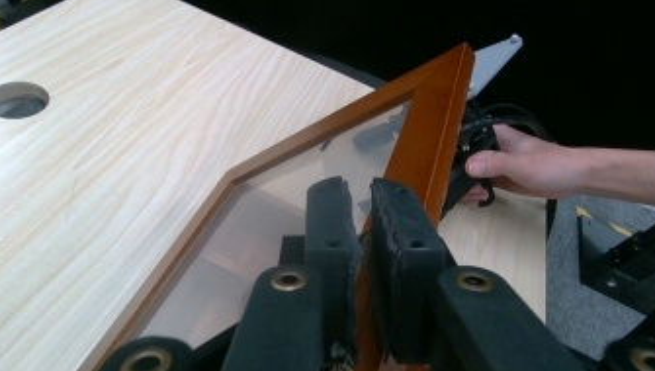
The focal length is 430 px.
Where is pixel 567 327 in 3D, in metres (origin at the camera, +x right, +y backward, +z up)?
(0.728, -1.293, -0.430)

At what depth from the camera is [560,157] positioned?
377 millimetres

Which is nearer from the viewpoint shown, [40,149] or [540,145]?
[40,149]

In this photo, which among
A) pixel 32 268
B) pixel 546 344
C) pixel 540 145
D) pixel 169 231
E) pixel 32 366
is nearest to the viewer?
pixel 546 344

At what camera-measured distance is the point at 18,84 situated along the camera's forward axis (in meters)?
0.390

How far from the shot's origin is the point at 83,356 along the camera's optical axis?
0.266 meters

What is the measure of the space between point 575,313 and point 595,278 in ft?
0.587

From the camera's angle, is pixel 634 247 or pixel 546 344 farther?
pixel 634 247

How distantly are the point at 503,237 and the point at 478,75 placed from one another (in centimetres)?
18.7

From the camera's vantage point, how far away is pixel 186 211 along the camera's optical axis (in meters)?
0.353

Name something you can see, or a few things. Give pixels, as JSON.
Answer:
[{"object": "glass pane", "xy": [284, 188]}]

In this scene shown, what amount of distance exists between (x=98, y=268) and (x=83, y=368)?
7.2cm

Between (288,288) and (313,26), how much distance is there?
0.743 metres

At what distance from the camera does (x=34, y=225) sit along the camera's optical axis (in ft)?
1.013

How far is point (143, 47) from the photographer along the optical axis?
46.7 cm

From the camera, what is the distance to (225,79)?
473 millimetres

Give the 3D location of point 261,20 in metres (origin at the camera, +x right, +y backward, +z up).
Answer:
(-0.124, -0.790, 0.309)

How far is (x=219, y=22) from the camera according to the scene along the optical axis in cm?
53.9
